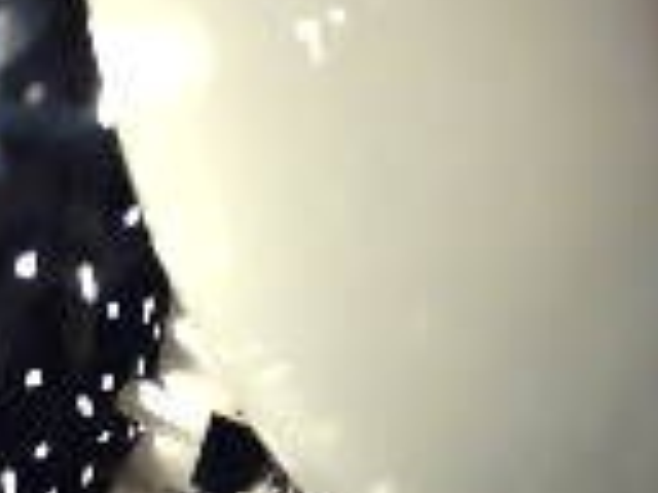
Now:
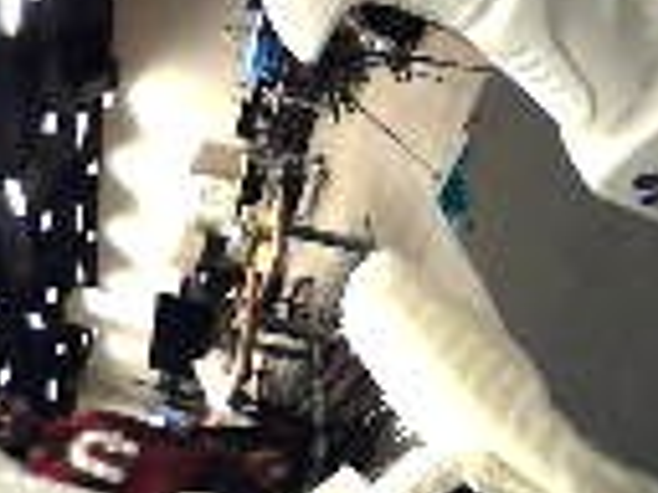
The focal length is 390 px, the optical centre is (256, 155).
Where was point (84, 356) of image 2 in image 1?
[128, 449]
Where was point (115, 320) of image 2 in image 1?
[167, 421]
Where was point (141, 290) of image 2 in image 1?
[199, 398]
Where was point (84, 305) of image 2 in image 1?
[138, 398]
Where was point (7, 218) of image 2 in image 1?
[75, 299]
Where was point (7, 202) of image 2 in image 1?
[78, 285]
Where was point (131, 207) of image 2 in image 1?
[200, 309]
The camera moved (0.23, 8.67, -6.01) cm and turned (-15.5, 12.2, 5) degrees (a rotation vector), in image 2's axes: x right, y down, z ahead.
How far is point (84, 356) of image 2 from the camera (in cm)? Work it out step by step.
Same point in image 1: (128, 449)
Lens distortion: too large to triangulate
Depth by eye ≈ 680.8 cm
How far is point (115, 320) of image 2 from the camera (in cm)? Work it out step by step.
Same point in image 1: (167, 421)
Lens distortion: too large to triangulate
Depth by eye ≈ 675.6 cm
